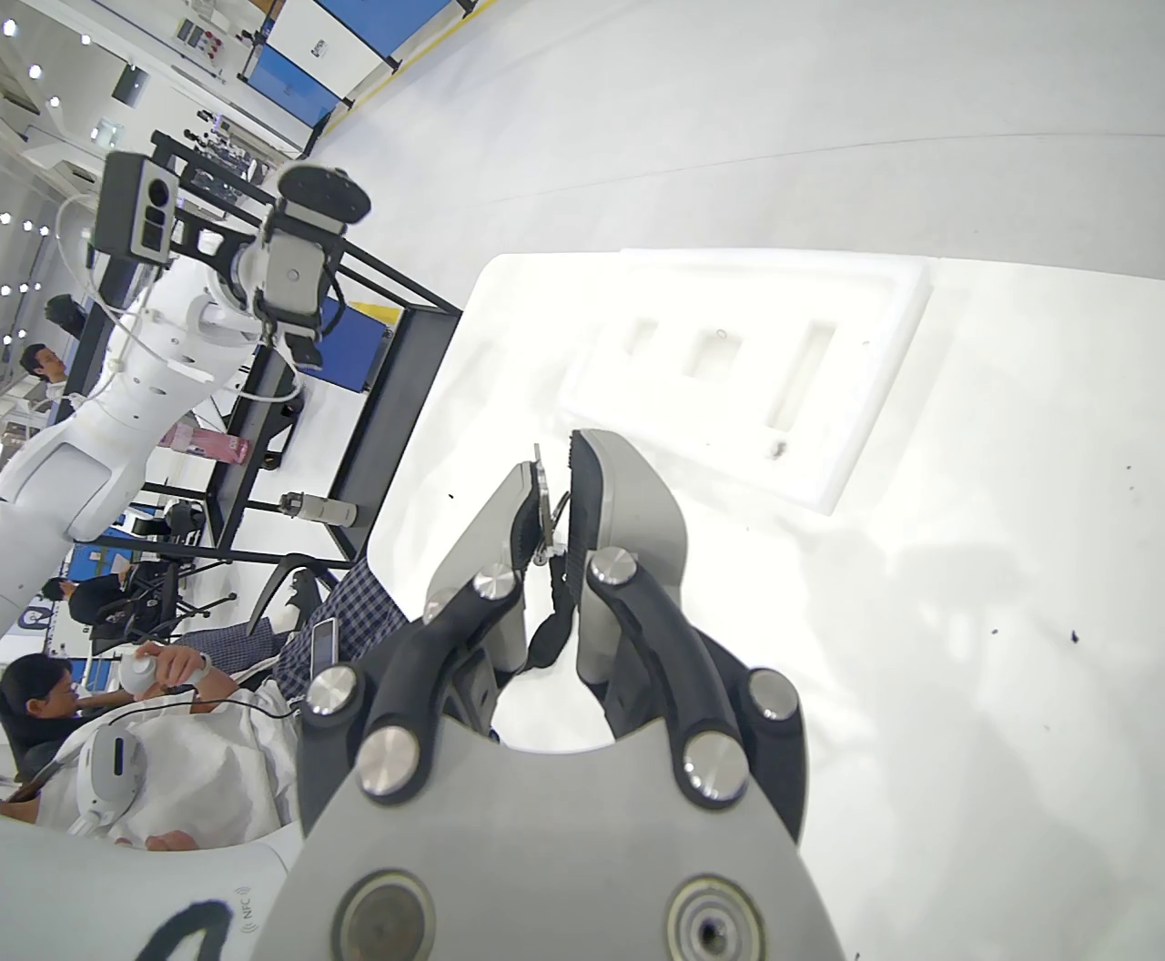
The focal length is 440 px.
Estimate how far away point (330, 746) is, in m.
0.063
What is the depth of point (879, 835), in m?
0.274
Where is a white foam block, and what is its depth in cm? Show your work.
Pixel: (754, 365)
Opposite edges: (698, 463), (780, 250)
Span in pixels = √((780 - 698)² + (463 - 250)²) = 228 px
Physical span ≈ 20.9 cm
Depth = focal length × physical span / span in pixels = 440 × 20.9 / 228 = 40.3 cm
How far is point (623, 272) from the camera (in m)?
0.508
